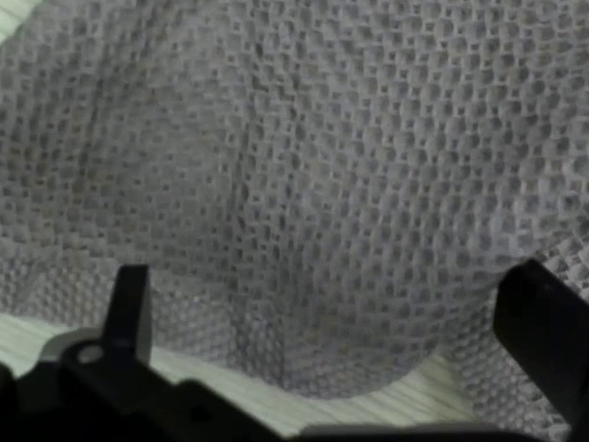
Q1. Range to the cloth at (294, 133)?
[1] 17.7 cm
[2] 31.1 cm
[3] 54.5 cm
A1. [1]

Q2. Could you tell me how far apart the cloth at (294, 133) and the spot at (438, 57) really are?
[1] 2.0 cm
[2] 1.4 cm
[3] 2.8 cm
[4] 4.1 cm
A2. [4]

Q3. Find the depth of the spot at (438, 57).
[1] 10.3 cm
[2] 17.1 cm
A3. [2]

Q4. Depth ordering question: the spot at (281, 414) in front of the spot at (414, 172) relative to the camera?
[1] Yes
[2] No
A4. [2]

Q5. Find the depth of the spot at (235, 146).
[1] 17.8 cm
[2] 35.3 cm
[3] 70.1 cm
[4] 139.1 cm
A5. [1]

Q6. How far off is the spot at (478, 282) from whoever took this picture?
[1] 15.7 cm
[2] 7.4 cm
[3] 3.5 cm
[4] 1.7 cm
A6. [1]

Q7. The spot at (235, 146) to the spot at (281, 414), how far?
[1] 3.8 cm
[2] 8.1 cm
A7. [2]

